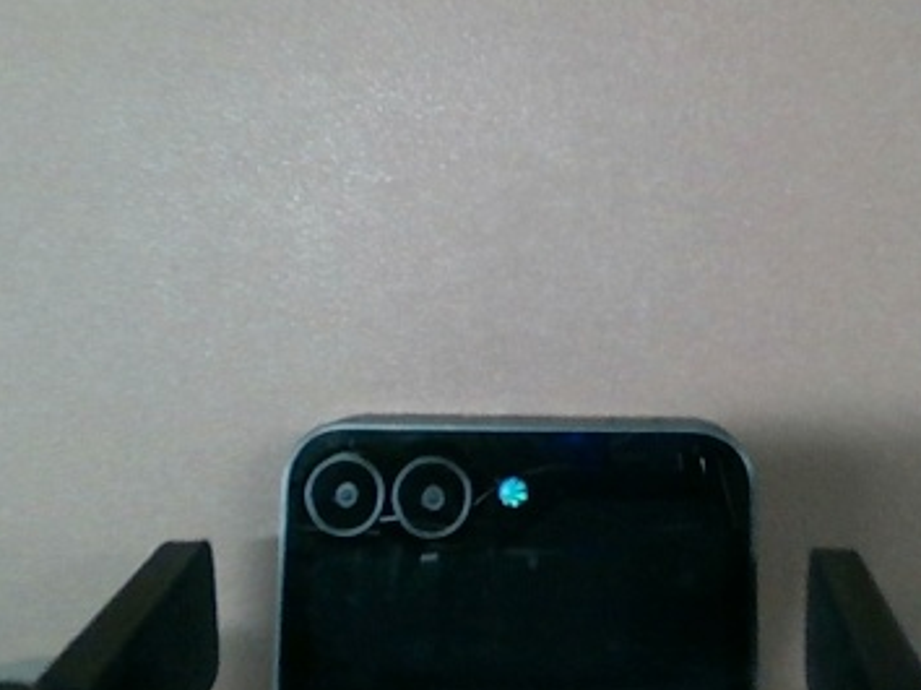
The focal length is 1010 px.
### The folded black phone located at column 516, row 623 is how far from the camera? Measure in inches. Spell it out.
six inches

